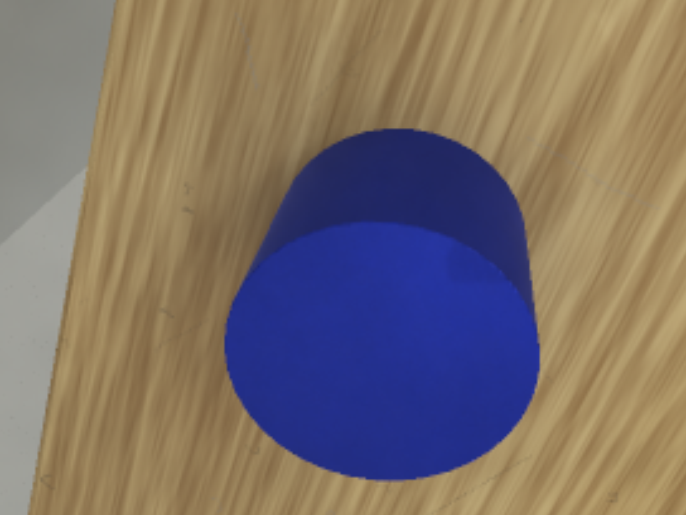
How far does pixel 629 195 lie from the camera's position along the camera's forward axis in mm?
187

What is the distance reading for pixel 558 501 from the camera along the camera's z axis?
0.774 feet

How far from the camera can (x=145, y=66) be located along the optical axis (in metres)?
0.189

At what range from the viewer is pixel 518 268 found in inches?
6.21

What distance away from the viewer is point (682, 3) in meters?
0.164

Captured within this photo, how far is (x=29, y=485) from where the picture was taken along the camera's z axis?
1638mm

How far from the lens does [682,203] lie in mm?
186

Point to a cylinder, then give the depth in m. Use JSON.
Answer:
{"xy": [389, 311], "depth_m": 0.155}

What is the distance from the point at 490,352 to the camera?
0.511 ft
